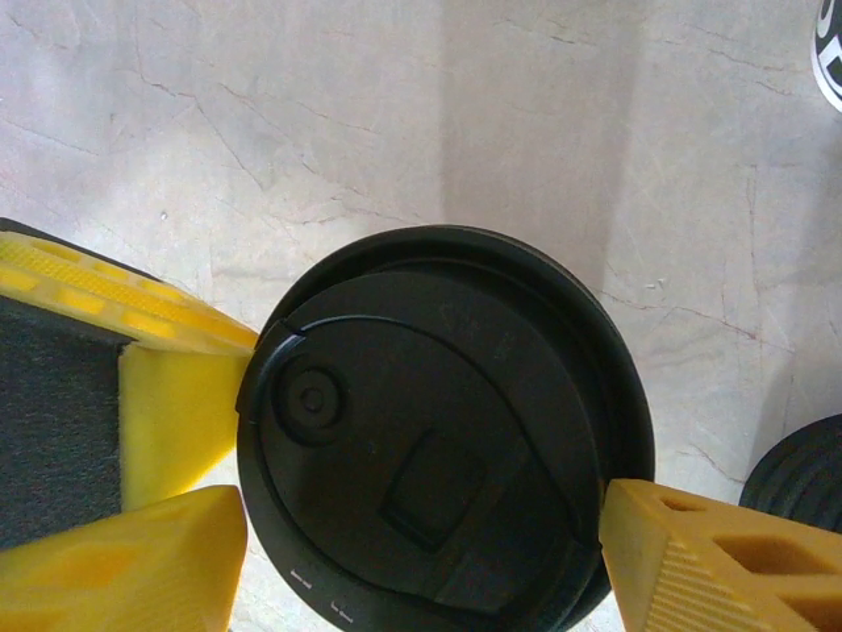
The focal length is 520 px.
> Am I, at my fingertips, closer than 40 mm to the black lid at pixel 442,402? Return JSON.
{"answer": true}
